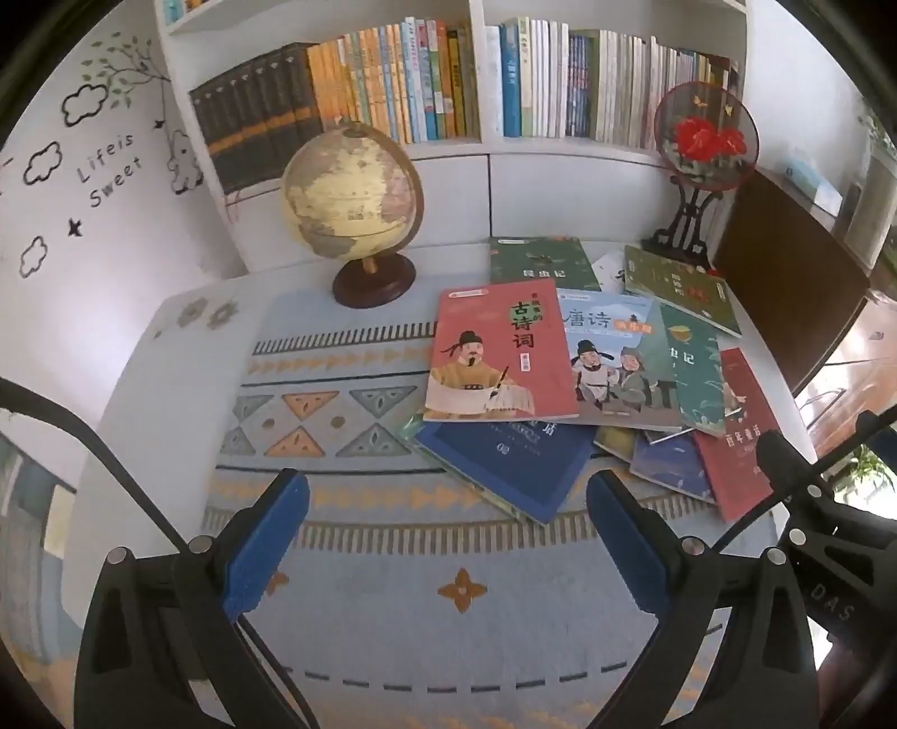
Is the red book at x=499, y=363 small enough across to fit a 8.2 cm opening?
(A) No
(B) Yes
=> (A) No
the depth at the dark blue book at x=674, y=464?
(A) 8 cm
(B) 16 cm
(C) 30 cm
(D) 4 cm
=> (C) 30 cm
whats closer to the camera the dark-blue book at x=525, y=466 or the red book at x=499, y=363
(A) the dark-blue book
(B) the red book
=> (A) the dark-blue book
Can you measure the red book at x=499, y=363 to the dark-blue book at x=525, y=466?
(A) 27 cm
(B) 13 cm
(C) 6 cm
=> (B) 13 cm
